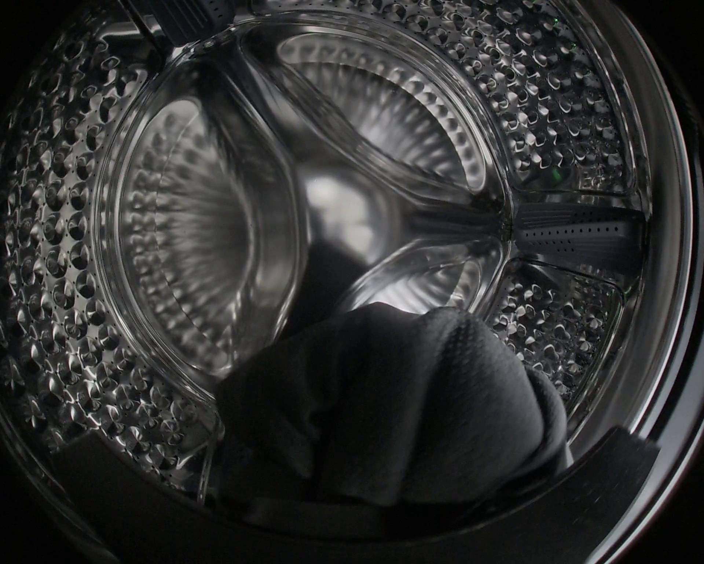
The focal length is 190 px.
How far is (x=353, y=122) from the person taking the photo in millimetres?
129

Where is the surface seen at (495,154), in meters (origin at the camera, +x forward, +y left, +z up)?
(0.195, -0.201, 0.178)

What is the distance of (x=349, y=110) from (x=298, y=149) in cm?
6.0

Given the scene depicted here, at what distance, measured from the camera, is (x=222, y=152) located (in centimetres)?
11.2

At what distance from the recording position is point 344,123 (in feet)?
0.411

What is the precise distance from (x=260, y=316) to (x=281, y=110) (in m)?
0.166

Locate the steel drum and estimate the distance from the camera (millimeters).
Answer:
[221,220], 128 millimeters

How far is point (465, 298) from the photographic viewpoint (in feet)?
0.795

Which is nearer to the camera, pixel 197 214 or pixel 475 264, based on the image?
pixel 197 214

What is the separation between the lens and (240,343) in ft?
0.517

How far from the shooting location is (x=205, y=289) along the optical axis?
0.465ft

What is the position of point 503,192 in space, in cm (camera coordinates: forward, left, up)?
(21.4, -21.9, 12.9)

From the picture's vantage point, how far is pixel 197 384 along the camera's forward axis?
158 mm

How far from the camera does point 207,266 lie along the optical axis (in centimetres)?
13.7

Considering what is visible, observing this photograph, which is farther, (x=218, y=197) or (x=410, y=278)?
(x=410, y=278)

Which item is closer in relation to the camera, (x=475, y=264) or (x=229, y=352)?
(x=229, y=352)

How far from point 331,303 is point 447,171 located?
189mm

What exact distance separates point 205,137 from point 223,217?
0.242ft
